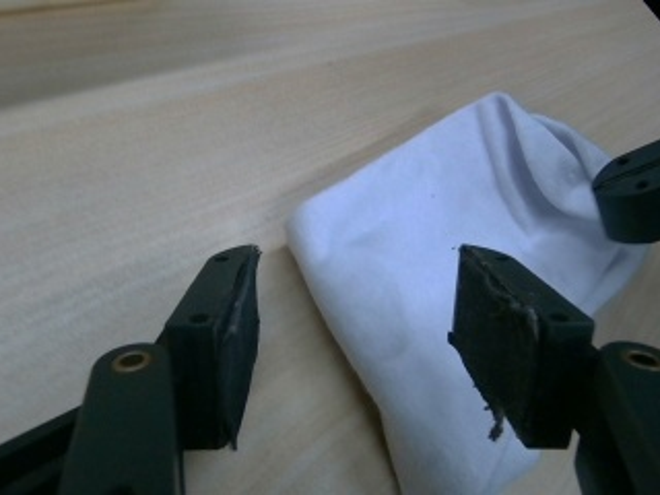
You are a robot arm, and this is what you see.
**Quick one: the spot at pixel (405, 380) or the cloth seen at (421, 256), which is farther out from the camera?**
The cloth seen at (421, 256)

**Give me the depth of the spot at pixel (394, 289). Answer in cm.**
About 12.4 cm

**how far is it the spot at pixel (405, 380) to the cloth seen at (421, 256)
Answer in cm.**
About 4.5 cm

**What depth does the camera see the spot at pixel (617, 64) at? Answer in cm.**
About 32.9 cm

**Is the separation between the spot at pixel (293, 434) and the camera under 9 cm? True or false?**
False

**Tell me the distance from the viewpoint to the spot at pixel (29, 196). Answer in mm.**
About 109 mm

